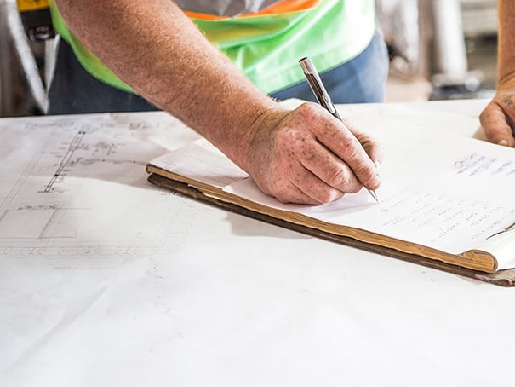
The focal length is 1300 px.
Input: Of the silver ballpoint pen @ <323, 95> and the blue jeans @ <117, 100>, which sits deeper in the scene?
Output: blue jeans
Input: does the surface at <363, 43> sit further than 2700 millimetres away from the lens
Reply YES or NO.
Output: NO
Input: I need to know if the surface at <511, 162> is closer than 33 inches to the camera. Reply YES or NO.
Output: NO
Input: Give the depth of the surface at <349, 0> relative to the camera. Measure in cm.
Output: 138.1
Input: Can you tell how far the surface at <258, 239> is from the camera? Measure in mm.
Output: 981
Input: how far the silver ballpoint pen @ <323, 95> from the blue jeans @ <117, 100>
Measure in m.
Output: 0.344
